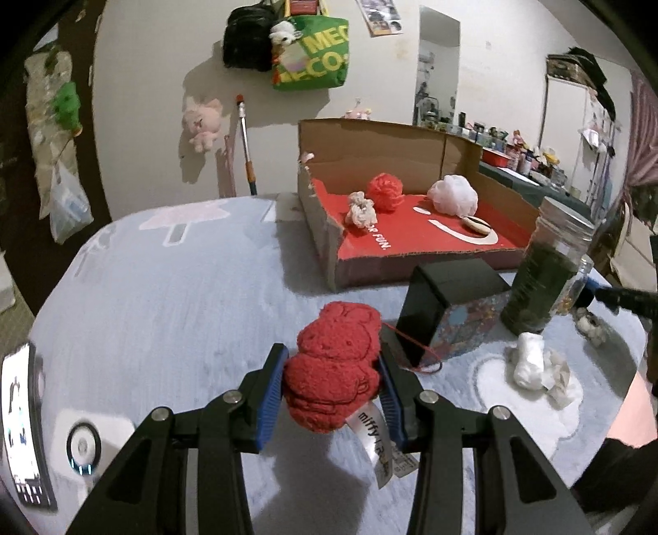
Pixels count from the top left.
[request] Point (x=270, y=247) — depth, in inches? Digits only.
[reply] 11.1
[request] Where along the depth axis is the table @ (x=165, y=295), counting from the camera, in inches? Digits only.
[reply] 8.3
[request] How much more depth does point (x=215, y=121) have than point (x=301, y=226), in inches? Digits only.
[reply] 21.4
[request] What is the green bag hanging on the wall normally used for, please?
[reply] Carrying belongings or shopping
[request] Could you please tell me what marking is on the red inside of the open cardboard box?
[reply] White lettering and a curved white line
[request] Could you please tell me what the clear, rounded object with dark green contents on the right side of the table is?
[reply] It is a transparent jar holding something dark green.
